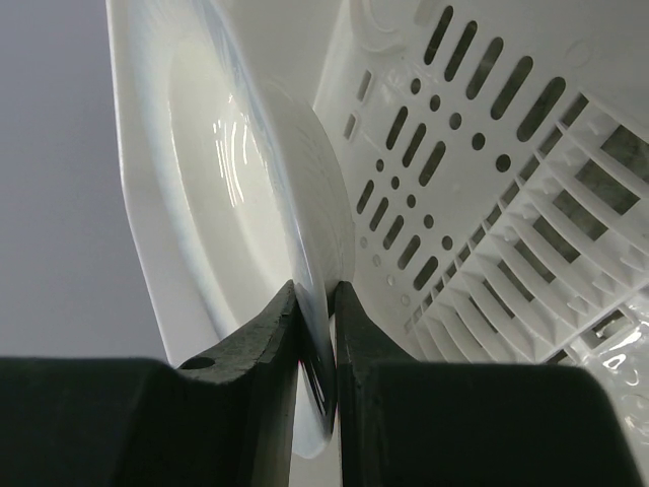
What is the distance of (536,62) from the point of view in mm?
171

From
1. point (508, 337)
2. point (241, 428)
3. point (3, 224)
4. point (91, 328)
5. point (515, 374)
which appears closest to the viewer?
point (515, 374)

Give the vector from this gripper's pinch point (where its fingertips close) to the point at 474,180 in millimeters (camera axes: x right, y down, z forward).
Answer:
(79, -50, 58)

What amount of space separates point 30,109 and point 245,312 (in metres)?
0.254

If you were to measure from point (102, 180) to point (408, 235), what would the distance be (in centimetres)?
31.4

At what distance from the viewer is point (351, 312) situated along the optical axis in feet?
0.354

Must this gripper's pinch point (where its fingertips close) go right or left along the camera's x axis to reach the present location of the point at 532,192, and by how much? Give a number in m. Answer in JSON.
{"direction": "right", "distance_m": 0.096}

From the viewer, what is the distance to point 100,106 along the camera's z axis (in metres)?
0.339

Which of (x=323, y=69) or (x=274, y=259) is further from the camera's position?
(x=323, y=69)

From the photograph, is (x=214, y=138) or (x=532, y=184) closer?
(x=532, y=184)

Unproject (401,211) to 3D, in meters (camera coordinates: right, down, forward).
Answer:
(0.045, -0.019, 0.259)

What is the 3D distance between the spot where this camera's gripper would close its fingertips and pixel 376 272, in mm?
146

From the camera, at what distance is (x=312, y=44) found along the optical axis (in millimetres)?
285

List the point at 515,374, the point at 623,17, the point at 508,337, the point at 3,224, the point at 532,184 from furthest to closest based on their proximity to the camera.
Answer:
the point at 3,224, the point at 508,337, the point at 532,184, the point at 623,17, the point at 515,374

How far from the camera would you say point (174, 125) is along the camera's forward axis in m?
0.220

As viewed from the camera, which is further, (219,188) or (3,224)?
(3,224)

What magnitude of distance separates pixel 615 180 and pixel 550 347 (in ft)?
0.260

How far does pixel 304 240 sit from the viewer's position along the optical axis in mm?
112

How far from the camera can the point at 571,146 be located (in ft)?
0.536

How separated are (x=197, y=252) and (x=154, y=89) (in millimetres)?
100

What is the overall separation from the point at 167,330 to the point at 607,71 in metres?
0.266

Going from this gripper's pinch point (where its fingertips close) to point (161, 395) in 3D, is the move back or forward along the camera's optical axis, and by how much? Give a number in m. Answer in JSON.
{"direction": "back", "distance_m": 0.113}

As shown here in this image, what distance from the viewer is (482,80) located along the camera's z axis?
0.194 meters

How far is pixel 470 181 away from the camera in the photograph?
8.23 inches

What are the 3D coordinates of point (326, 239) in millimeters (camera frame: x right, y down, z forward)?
(-2, -1, 131)

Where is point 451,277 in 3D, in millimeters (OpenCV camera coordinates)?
(69, 21, 231)

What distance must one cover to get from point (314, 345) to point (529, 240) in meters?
0.122
